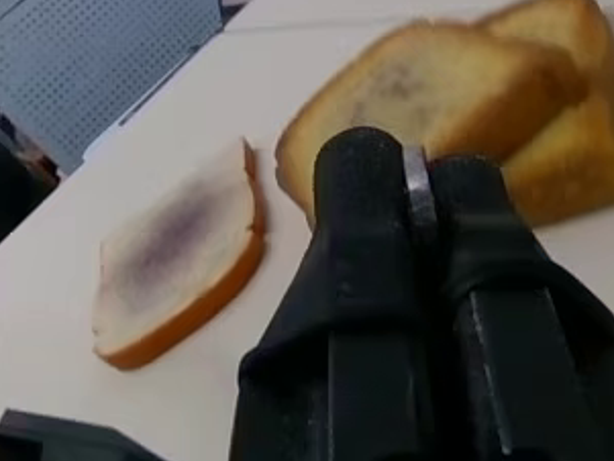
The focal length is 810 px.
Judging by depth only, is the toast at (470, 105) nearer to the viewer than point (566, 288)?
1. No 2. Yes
1
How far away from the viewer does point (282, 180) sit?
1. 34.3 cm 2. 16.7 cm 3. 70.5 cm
1
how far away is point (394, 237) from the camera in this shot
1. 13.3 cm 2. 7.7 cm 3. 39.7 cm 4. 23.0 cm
2
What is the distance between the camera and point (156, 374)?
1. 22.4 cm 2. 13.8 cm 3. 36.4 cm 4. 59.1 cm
3
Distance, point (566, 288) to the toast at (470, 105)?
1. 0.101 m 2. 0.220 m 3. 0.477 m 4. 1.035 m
2
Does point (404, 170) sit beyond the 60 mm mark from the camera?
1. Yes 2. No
1
